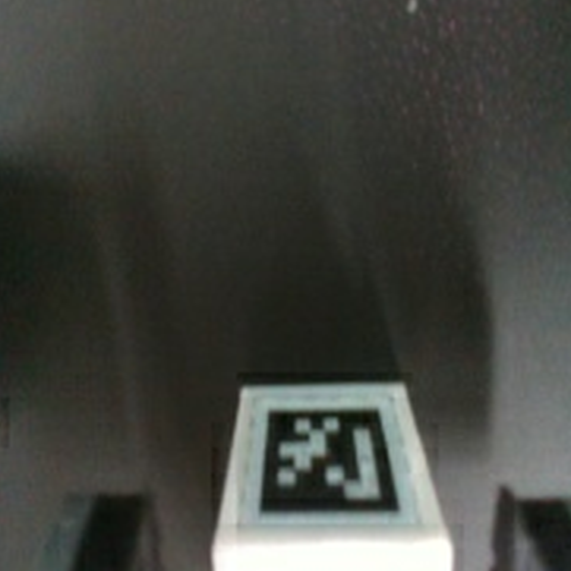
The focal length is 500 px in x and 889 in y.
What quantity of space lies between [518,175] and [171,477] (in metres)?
0.072

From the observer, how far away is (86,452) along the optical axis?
0.323 ft

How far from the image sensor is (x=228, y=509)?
0.072 meters

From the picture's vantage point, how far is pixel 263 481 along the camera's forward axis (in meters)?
0.076

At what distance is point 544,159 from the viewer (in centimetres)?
8.7

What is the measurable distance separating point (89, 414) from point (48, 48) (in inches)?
1.52

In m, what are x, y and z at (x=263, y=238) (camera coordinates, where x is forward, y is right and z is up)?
(0.091, -0.004, 0.005)

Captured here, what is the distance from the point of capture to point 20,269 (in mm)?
93

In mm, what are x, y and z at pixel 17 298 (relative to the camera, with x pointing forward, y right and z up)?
(94, -50, -1)

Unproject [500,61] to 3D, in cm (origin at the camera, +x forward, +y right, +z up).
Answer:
(8.5, 3.7, 2.2)

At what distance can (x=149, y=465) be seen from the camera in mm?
99

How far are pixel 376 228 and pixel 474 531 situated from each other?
1.58 inches

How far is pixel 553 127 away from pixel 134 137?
74 mm

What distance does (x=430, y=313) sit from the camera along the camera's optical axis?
9.2 cm

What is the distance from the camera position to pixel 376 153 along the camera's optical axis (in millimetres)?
88

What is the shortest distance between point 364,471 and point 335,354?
20mm

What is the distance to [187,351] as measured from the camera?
0.311 ft
